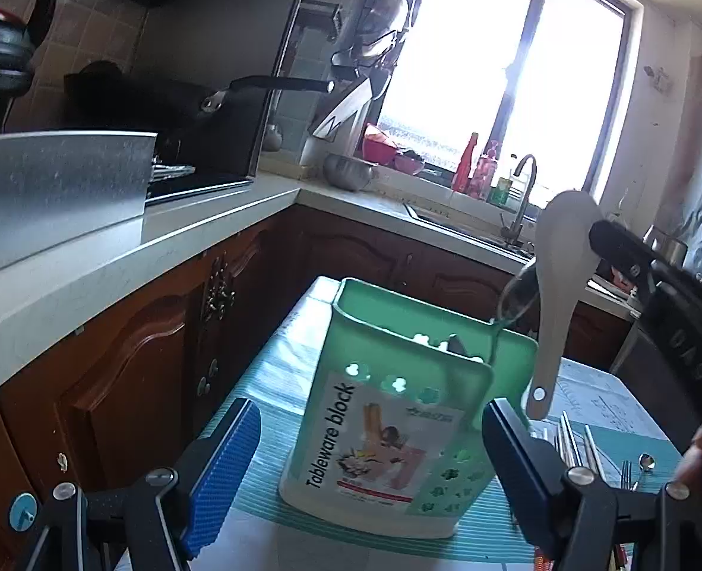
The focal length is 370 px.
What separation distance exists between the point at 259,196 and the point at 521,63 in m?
1.465

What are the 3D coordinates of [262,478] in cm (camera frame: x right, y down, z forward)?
(-6.4, 13.5, 22.7)

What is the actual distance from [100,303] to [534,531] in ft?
0.992

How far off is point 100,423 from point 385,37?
1.217 meters

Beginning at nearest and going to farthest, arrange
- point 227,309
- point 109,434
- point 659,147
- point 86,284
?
point 86,284, point 109,434, point 227,309, point 659,147

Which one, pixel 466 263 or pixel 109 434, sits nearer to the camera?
pixel 109 434

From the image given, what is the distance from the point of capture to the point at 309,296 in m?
0.552

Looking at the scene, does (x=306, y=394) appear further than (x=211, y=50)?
No

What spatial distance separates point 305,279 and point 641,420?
2.793 ft

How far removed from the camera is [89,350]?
0.850ft

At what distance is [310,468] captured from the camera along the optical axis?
20.1cm

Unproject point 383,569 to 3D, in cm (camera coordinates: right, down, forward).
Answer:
(1.8, 17.8, 17.8)

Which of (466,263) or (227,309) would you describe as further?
(466,263)

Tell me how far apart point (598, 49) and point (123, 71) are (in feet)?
6.665

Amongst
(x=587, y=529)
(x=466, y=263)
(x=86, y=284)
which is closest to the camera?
(x=587, y=529)

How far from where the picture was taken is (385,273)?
0.963 meters

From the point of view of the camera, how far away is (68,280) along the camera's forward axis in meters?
0.198

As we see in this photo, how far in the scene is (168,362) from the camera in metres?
0.454

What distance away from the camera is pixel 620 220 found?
1340 millimetres

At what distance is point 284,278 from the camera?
0.975 metres

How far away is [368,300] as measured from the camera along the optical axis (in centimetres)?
22.4

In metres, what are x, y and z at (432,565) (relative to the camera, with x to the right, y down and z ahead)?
(0.051, 0.185, 0.186)

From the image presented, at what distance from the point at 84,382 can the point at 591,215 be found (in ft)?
1.338
